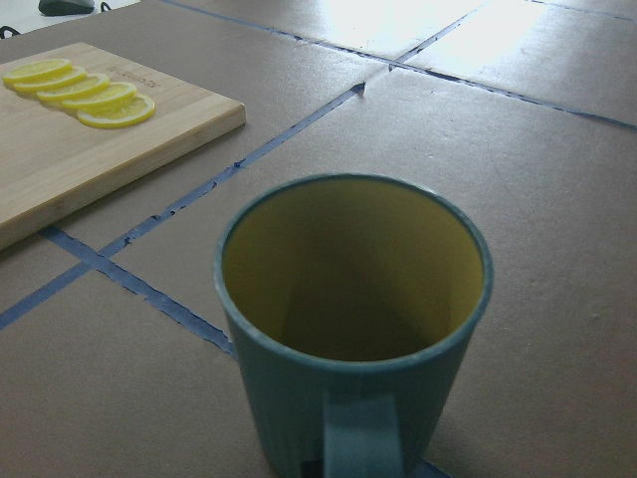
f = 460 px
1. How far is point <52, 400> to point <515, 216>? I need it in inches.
11.2
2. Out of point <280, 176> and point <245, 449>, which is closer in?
point <245, 449>
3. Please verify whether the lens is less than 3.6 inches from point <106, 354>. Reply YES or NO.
NO
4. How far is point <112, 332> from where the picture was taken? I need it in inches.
9.0
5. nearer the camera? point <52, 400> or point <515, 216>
point <52, 400>
